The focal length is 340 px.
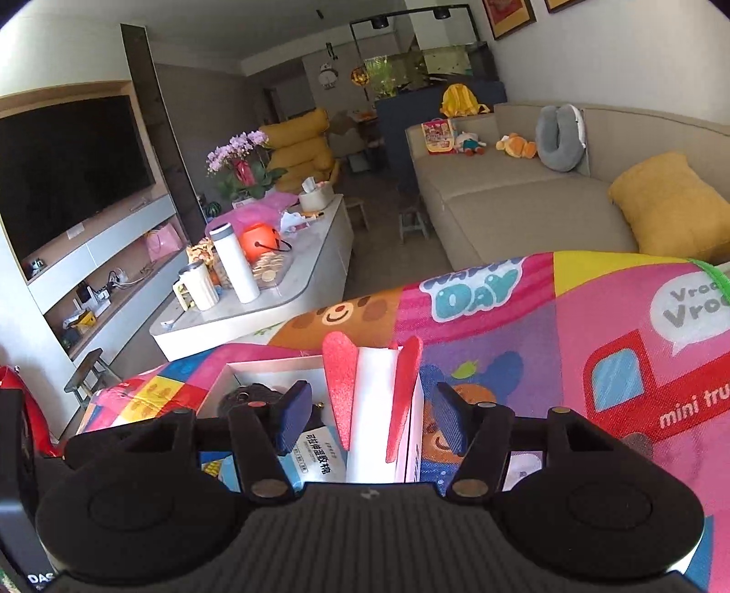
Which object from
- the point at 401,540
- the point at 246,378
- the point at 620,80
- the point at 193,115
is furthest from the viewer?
the point at 193,115

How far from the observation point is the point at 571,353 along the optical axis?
0.214 meters

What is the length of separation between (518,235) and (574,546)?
32.01 inches

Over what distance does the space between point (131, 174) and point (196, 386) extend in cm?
264.2

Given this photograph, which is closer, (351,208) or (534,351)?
(534,351)

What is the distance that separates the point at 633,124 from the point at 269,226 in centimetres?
123.3

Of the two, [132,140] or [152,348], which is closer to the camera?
[152,348]

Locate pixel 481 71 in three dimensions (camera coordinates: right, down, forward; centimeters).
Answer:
(81.8, -176.6, 198.7)

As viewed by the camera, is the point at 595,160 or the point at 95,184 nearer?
the point at 595,160

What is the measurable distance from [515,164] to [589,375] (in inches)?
52.72

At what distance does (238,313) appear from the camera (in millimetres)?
844

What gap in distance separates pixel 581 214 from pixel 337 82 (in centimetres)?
554.1

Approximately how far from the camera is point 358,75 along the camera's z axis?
15.519ft

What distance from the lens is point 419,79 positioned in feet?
7.032

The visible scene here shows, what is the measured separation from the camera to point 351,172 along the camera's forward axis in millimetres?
4091

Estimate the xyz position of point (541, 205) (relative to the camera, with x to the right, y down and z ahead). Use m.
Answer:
(0.491, -0.296, 0.863)

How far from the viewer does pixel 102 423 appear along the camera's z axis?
388 millimetres

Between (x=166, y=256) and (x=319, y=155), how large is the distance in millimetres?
1493

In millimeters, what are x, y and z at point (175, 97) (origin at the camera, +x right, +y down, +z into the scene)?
(-2094, -2257, 2677)

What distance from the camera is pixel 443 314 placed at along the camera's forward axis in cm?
35.9

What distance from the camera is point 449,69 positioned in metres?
2.083

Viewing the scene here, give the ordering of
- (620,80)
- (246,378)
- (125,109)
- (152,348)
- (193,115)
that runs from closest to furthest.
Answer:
(246,378) < (620,80) < (152,348) < (125,109) < (193,115)

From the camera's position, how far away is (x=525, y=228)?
2.519 ft
